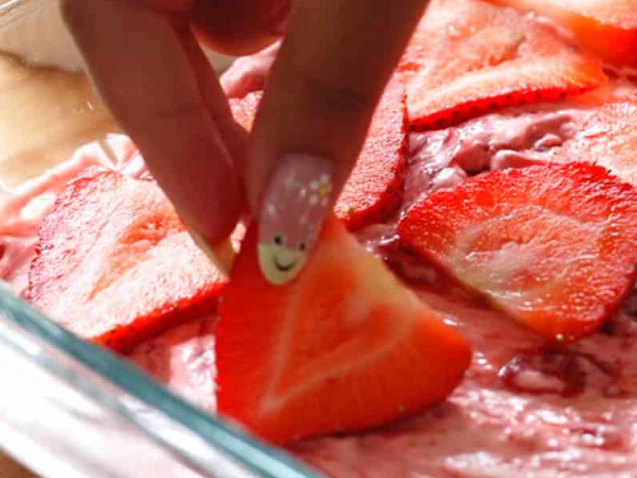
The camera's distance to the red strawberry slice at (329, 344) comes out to 35.1 cm.
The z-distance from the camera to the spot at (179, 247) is 39.1 cm.
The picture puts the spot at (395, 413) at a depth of 35.2 cm.
